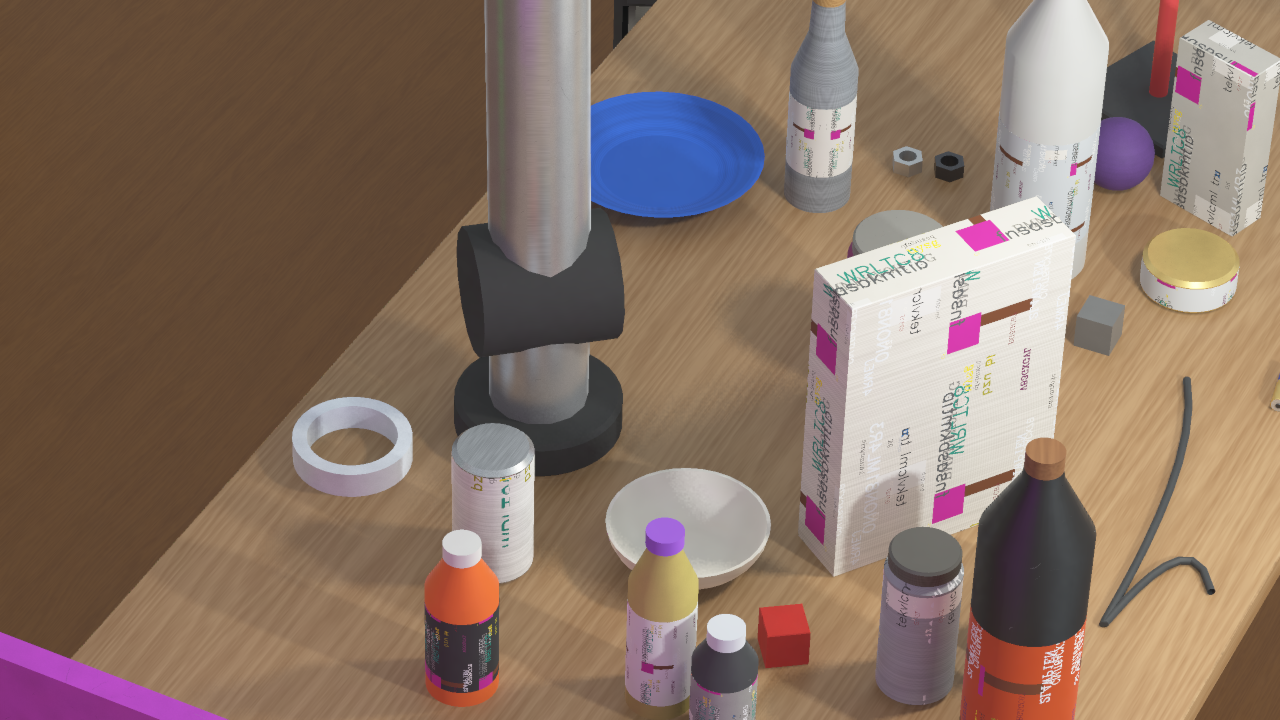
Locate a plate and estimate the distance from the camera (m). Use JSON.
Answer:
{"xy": [670, 154], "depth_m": 4.009}

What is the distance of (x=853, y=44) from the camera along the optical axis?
4.156m

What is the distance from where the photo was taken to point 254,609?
3.533 m

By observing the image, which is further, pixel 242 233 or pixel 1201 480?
pixel 242 233

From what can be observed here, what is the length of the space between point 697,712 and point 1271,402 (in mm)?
648

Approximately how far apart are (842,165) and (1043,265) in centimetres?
47.7

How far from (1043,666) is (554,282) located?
54.1 centimetres

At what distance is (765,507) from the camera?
11.757ft

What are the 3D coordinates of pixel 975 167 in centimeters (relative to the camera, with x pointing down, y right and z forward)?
(-17.5, 30.6, 401.2)

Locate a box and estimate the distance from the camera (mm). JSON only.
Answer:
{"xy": [1220, 127], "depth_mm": 3887}

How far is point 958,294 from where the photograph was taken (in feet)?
11.326

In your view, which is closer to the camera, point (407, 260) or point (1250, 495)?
point (1250, 495)

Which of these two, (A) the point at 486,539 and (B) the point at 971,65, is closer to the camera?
(A) the point at 486,539

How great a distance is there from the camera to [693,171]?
399.0 cm

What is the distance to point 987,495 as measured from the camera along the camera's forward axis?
3616 millimetres

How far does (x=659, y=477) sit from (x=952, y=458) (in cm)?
24.3

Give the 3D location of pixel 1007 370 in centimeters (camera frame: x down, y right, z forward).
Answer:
(0.8, 29.5, 353.6)

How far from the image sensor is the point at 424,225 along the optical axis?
503.6cm

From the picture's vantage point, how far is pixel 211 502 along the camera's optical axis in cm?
363.2
